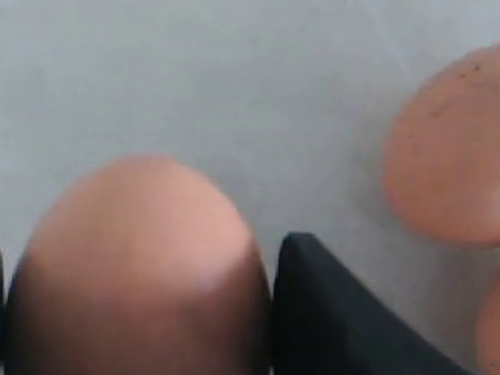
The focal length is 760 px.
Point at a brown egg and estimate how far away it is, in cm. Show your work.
Location: (137, 341)
Edges: (10, 322), (266, 322)
Size in the image = 266 - 10 = 256 px
Real size: about 3.8 cm
Distance = focal length * real size / size in the image = 760 * 3.8 / 256 = 11.3 cm
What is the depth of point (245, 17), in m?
0.23
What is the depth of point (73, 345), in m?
0.11
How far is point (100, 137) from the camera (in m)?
0.23
